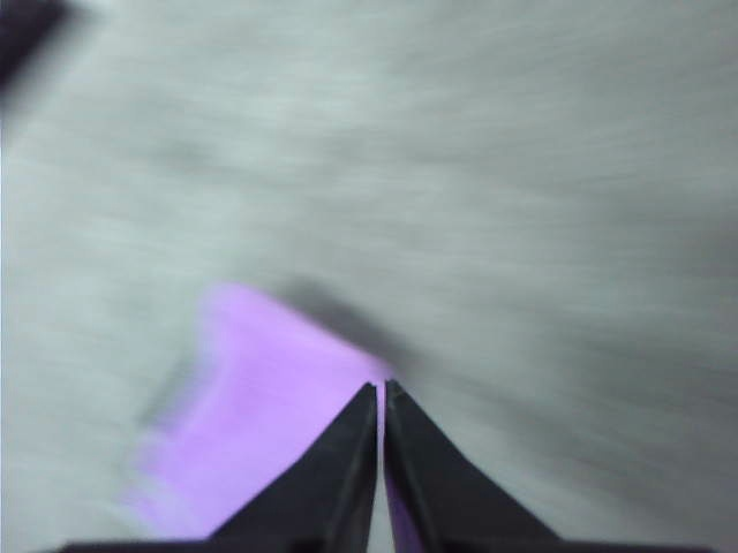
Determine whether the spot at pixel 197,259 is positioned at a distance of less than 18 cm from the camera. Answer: no
